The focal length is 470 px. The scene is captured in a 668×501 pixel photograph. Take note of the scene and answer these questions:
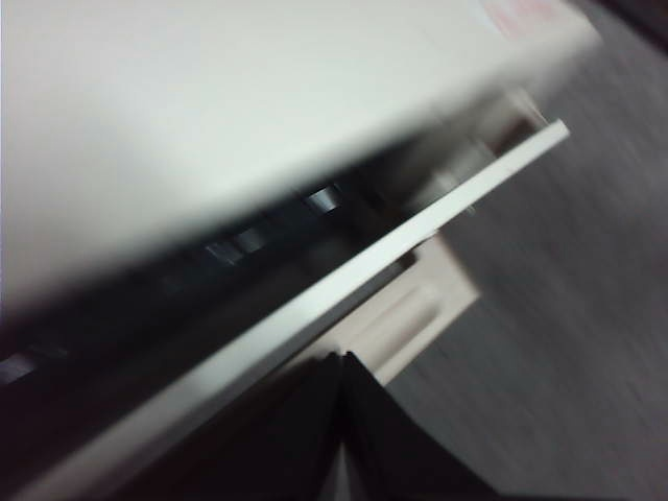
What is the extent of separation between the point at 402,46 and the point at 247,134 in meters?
0.069

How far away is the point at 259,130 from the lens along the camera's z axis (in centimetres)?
12.6

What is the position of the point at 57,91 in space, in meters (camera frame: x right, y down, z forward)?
(-0.069, -0.039, 0.116)

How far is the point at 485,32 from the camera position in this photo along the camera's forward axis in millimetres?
178

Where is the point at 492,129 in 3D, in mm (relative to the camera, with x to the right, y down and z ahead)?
(77, -63, 245)

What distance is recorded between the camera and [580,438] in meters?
0.337

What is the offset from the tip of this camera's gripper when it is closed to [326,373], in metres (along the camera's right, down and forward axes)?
(-0.005, -0.002, -0.017)

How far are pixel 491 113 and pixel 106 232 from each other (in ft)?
0.606

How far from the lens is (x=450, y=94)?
169 millimetres

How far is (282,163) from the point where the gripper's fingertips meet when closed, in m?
0.056

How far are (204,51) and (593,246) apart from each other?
0.406 metres

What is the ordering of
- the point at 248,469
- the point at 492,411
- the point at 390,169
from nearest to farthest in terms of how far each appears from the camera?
the point at 248,469
the point at 390,169
the point at 492,411

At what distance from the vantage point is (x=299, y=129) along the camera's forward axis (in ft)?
0.427

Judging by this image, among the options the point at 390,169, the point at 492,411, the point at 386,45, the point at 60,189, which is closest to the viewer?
the point at 60,189

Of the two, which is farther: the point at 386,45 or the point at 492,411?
the point at 492,411

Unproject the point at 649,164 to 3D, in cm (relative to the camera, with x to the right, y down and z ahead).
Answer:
(33.9, -9.6, 52.4)

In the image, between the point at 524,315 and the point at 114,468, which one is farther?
the point at 524,315

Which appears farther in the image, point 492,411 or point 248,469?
point 492,411

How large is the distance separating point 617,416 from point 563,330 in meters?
0.071

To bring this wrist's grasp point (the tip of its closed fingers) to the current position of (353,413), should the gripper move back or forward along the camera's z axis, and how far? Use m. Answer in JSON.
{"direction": "back", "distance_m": 0.033}

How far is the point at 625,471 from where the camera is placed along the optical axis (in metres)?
0.334

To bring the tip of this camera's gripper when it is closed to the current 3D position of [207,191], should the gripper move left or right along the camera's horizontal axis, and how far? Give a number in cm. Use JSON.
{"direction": "left", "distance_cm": 3.3}

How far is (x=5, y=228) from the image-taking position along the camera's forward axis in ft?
0.314

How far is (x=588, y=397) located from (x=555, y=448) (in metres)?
0.053

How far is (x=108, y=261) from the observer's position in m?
0.104

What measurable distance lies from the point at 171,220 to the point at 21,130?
3.9 cm

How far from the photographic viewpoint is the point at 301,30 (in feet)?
0.497
